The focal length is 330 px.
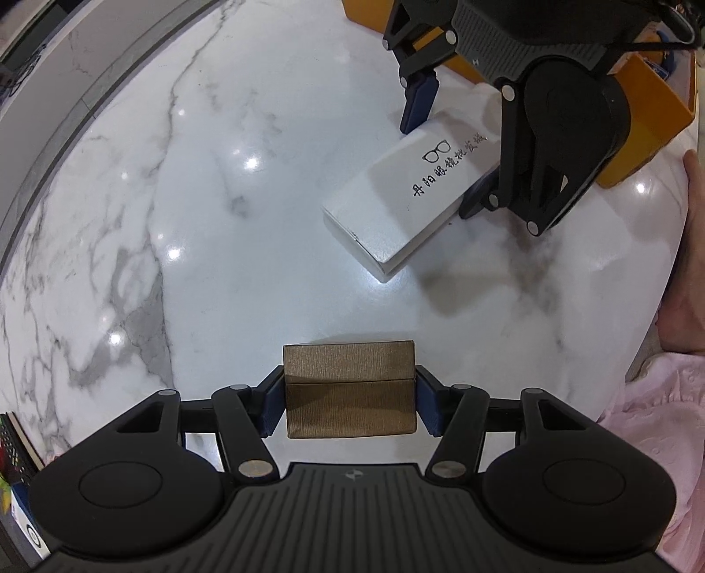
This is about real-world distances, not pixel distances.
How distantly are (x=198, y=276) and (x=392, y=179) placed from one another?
14.2cm

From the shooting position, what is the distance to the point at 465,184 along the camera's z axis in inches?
6.24

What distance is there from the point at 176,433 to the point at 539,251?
0.700 ft

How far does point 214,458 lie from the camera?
18.7 cm

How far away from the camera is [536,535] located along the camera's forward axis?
3.8 centimetres

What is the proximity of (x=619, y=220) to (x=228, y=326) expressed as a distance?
0.968ft

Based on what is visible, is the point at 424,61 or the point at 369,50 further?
the point at 369,50

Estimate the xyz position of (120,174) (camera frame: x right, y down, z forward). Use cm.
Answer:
(-21.6, -11.2, 22.8)

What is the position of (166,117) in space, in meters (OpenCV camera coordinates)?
(-0.174, -0.165, 0.231)

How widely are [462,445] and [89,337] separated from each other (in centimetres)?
28.7

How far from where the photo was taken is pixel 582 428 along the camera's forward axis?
67 mm

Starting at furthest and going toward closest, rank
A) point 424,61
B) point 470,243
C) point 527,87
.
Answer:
1. point 470,243
2. point 424,61
3. point 527,87

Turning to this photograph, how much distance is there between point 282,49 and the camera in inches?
9.07

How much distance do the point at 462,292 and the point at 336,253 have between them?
0.080m

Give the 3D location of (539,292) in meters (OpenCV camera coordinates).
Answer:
(0.117, -0.002, 0.185)

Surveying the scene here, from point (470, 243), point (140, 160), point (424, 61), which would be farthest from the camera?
point (140, 160)

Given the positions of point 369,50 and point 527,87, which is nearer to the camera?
point 527,87

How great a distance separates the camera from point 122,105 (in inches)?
9.60

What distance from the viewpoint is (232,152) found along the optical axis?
0.216m

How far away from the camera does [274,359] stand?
0.193 metres

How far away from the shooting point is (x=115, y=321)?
0.208 meters

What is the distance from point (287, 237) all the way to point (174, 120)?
6.73 inches
